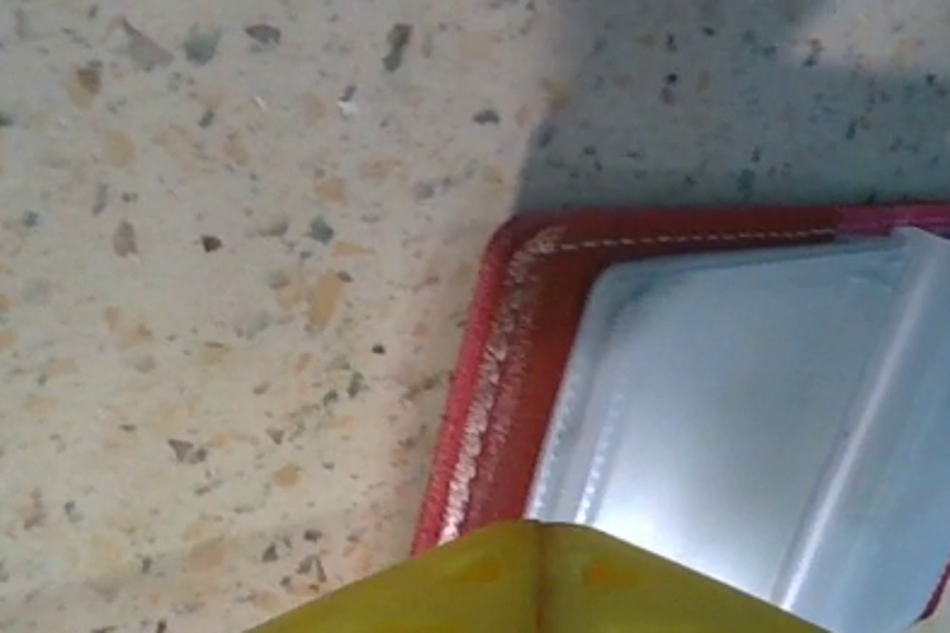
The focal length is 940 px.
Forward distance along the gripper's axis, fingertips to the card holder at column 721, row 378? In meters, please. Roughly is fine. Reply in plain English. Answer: It's 0.03 m.
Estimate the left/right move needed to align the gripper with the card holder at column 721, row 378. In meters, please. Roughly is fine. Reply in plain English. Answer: My estimate is 0.02 m right.
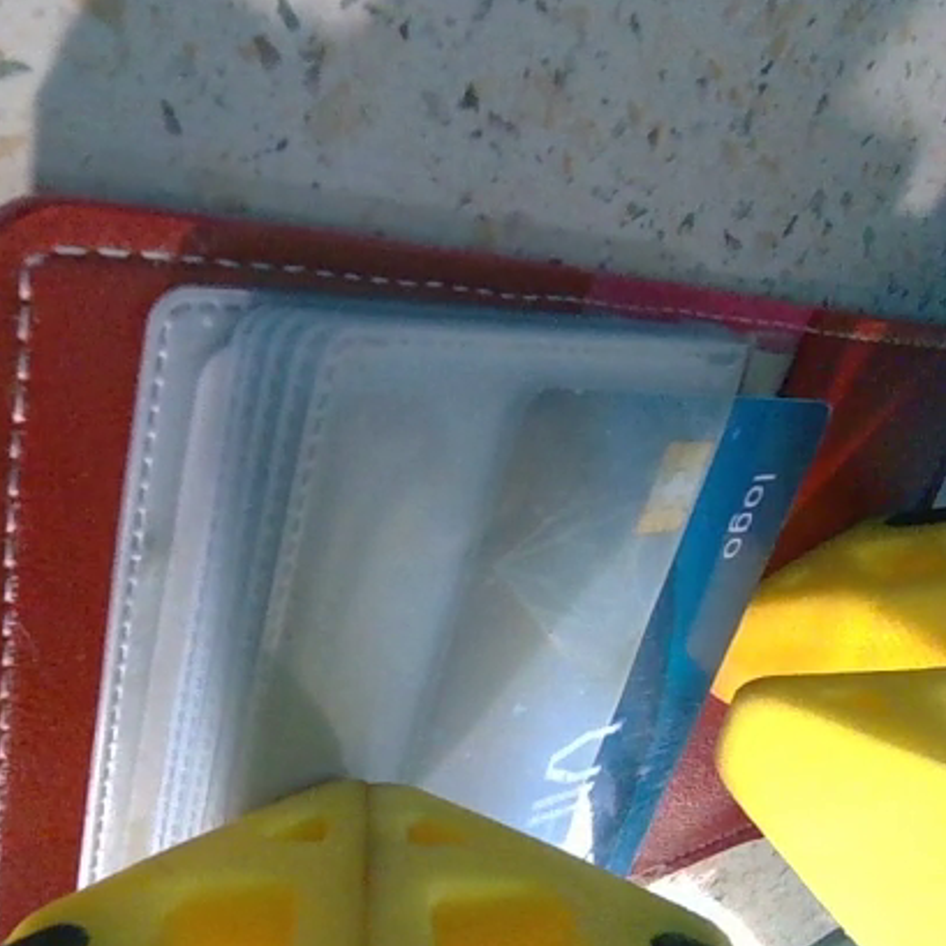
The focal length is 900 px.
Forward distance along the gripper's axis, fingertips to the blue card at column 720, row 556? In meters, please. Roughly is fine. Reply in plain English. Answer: It's 0.03 m.
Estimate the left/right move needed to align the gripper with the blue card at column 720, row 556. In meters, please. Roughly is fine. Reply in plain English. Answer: My estimate is 0.04 m right.
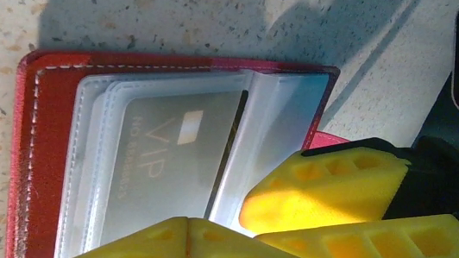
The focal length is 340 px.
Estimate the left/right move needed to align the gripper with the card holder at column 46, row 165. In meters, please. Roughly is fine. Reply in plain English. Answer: My estimate is 0.03 m left.
